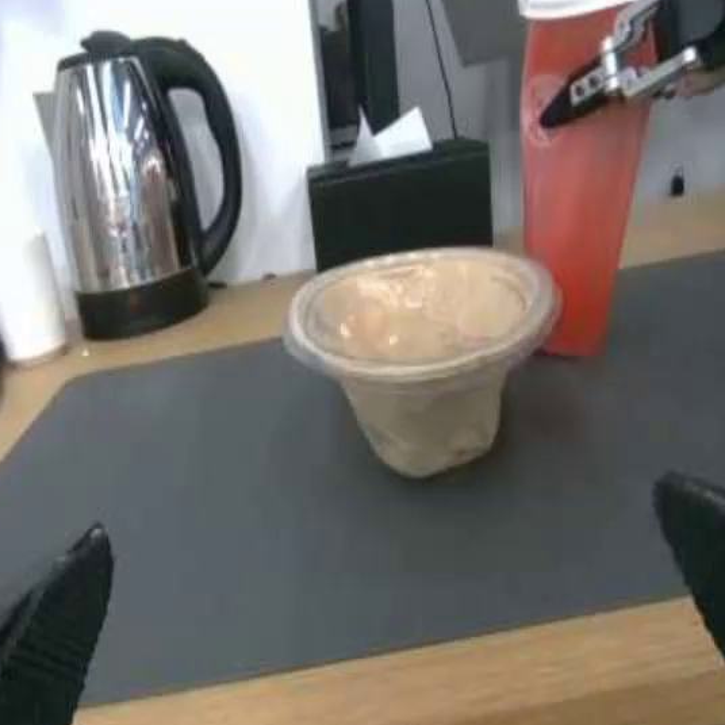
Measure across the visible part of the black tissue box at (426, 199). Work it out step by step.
Actual size ≈ 19.7 cm
Edges: (311, 216), (489, 190)
Apparent size = sqrt((489 - 311)^2 + (216 - 190)^2) = 180 px
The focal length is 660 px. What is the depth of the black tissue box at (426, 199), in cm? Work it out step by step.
Depth = focal length * actual size / apparent size = 660 * 19.7 / 180 = 72.2 cm
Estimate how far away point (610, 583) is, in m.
0.27
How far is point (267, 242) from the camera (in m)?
0.85
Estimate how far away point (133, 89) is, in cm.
67.5
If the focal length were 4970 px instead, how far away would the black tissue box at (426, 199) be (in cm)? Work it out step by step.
Depth = focal length * actual size / apparent size = 4970 * 19.7 / 180 = 543.9 cm
